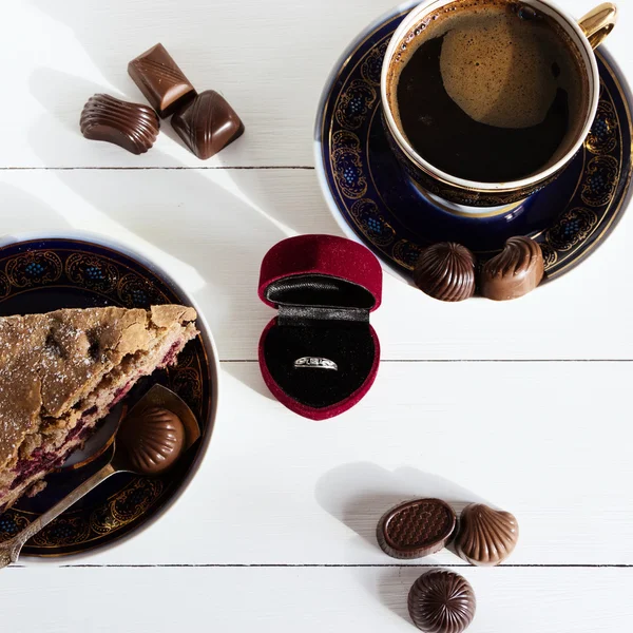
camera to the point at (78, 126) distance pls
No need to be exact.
Approximately 0.52 metres

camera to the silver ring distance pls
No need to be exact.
Approximately 0.49 metres

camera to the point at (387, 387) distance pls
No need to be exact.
Approximately 0.52 metres

